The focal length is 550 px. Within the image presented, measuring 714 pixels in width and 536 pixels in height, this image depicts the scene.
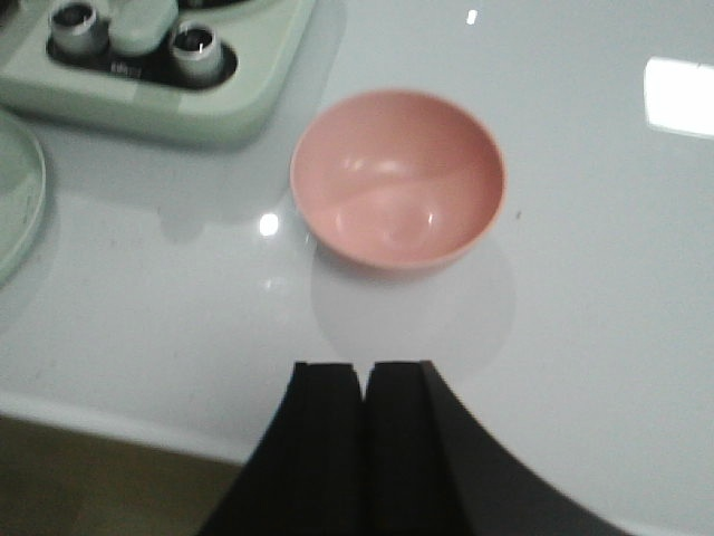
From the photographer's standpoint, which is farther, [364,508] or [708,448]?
[708,448]

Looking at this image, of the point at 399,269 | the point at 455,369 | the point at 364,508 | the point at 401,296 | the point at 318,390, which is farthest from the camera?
the point at 401,296

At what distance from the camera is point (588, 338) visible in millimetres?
353

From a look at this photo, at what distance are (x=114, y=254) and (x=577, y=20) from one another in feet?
1.459

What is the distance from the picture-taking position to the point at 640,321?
0.360 m

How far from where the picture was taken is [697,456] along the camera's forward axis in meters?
0.318

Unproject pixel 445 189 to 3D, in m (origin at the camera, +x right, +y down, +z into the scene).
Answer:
(0.063, -0.045, 0.376)

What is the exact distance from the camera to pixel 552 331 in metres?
0.355

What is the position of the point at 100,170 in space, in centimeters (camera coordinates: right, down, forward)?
(-18.6, -6.2, 40.7)

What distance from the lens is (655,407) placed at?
332 millimetres

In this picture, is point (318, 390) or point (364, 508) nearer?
point (364, 508)

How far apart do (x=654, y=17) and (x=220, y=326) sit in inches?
18.76

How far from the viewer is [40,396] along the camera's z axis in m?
0.327

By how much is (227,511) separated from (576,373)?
1.032ft

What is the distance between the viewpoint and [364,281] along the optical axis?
37.1cm

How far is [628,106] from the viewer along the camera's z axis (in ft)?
1.498

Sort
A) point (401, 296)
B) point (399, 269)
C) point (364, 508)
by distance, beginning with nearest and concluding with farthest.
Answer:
point (364, 508) < point (399, 269) < point (401, 296)

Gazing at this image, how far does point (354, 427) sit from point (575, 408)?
284mm

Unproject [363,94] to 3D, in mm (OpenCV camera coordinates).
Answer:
(6, -108, 371)

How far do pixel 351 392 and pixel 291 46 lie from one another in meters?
0.363

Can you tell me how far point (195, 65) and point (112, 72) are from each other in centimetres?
6.1

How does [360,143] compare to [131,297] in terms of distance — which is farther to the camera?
[360,143]

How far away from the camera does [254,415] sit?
12.77 inches
